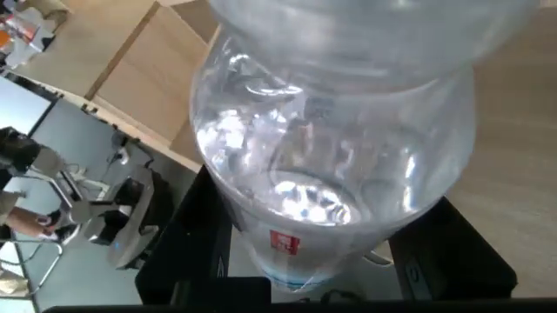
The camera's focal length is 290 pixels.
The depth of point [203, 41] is 83.8 cm.
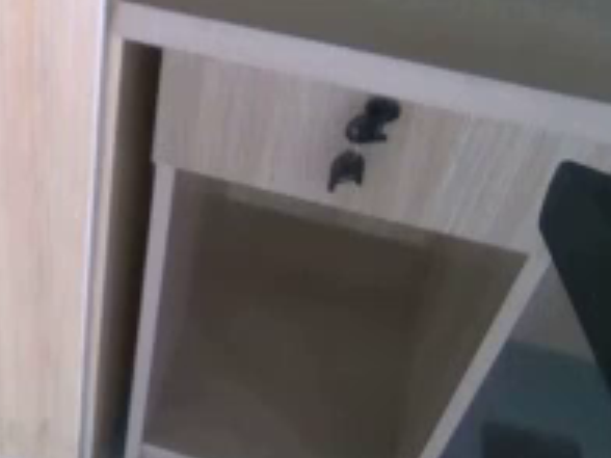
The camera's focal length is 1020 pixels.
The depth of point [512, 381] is 123.9 cm.
